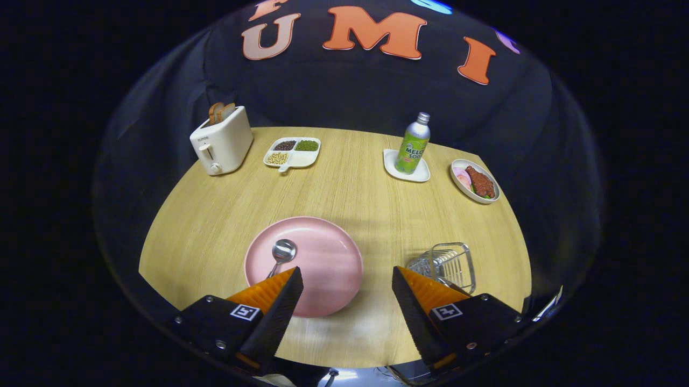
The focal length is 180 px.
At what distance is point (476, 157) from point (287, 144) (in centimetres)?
75.9

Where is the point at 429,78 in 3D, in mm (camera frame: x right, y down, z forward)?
(286, -496, 420)

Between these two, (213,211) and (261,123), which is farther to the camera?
(261,123)

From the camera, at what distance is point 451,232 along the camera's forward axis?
353 mm

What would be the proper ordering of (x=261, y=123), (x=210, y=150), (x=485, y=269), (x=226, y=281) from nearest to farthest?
(x=226, y=281), (x=485, y=269), (x=210, y=150), (x=261, y=123)

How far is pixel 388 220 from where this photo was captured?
366mm

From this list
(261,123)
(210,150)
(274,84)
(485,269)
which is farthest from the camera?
(261,123)

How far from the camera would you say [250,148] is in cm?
50.9

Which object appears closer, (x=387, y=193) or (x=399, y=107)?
(x=387, y=193)

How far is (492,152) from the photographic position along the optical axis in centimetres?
61.0

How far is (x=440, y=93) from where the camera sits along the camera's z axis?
46.5cm

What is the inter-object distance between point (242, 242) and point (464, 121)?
864mm

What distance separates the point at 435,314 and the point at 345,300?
8.32 inches

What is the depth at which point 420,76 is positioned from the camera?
42.3 centimetres

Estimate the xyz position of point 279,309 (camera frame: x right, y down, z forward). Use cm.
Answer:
(-4.1, 7.5, 8.0)

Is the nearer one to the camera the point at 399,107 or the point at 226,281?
the point at 226,281

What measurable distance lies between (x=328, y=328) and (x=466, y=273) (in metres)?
0.30

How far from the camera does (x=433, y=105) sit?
1.685 ft

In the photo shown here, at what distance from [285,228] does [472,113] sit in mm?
798

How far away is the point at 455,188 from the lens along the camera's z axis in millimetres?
451

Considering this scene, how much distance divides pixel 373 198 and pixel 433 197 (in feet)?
0.53

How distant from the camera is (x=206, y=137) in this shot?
29.7 cm

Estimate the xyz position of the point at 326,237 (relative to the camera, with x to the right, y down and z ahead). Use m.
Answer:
(-0.040, 0.078, 0.318)
